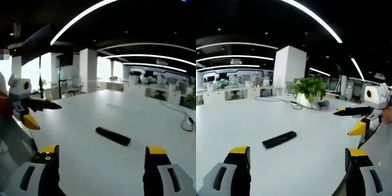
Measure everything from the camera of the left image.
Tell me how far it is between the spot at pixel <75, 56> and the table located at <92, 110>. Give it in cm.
408.9 cm
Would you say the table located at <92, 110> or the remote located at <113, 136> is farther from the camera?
the table
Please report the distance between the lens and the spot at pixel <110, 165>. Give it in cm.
18.6 cm
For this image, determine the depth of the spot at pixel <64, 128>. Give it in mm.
369 mm
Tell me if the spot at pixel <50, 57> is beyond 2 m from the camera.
yes
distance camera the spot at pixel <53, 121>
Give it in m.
0.421 m
